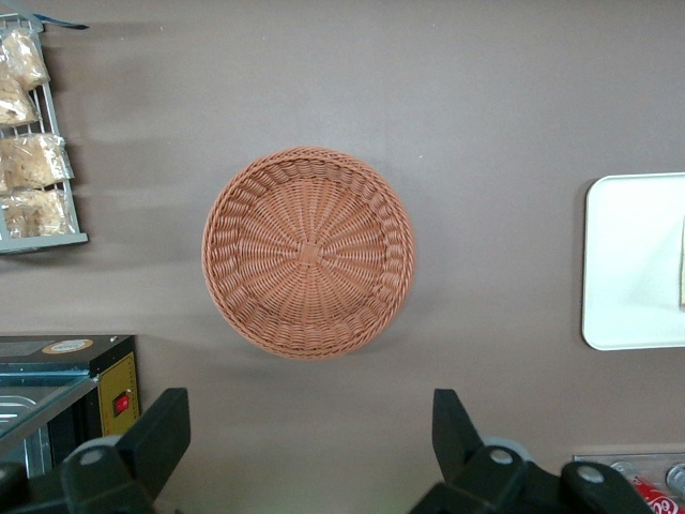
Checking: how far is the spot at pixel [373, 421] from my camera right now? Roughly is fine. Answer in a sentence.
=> From the viewpoint of this photo, the spot at pixel [373, 421] is 26 inches away.
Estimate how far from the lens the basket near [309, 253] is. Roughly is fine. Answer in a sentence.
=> The basket near [309, 253] sits 24 inches from the camera.
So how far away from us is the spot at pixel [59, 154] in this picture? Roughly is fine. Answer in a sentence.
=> In this image, the depth of the spot at pixel [59, 154] is roughly 23 inches.
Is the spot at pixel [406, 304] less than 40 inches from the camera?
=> yes
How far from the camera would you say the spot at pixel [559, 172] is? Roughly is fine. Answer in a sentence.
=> The camera is separated from the spot at pixel [559, 172] by 24 inches.
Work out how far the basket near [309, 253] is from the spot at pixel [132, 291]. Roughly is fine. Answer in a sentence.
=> The actual distance between the basket near [309, 253] and the spot at pixel [132, 291] is close to 11 inches.
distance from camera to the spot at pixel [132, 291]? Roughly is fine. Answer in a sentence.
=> The z-distance from the camera to the spot at pixel [132, 291] is 25 inches.
